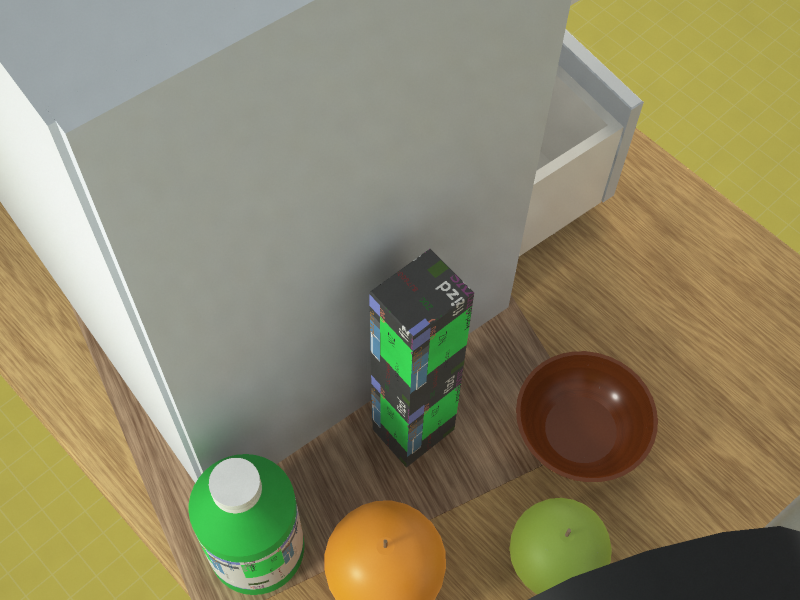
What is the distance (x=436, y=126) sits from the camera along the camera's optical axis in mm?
588

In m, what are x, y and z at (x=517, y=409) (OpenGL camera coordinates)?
(0.083, -0.078, -0.796)

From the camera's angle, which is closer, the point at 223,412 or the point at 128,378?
the point at 223,412

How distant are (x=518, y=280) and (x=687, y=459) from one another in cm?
18.8

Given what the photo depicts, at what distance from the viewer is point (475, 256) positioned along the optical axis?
753 mm

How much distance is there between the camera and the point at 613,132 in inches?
31.99

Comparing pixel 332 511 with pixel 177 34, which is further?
pixel 332 511

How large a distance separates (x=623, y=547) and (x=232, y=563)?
0.274 meters

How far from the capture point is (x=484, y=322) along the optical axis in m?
0.862

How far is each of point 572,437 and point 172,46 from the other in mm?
478

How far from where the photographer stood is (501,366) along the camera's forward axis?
846 mm

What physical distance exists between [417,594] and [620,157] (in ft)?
1.189

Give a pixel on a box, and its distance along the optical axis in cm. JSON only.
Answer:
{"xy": [418, 354], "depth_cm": 65.0}

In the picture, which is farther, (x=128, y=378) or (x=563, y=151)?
(x=563, y=151)

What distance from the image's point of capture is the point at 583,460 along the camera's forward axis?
80.7cm

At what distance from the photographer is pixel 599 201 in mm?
898

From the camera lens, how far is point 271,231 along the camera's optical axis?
56.1cm

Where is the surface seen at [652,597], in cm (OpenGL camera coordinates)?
(7.0, -8.3, -31.1)

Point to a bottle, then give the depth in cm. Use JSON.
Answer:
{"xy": [248, 523], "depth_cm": 67.1}
